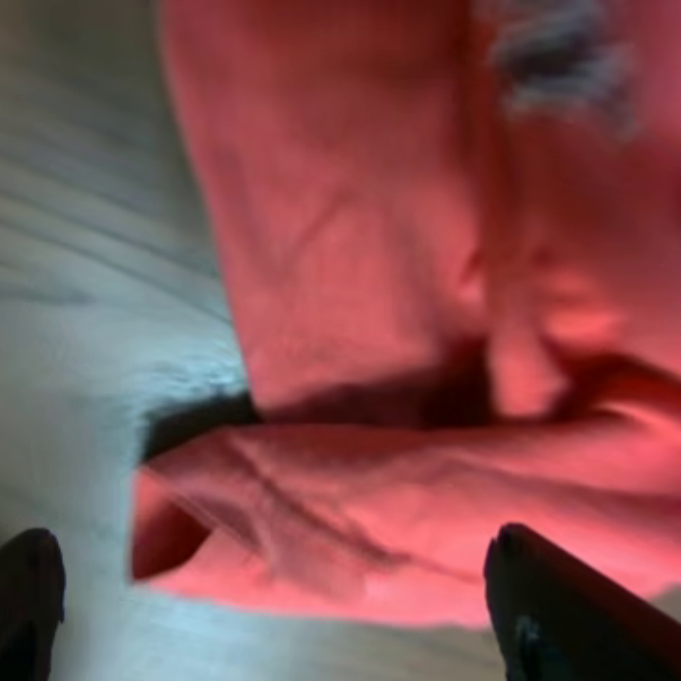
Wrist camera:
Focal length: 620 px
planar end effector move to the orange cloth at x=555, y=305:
Right: 6.3 centimeters; up: 1.9 centimeters.
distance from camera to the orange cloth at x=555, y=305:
13.7 centimeters.
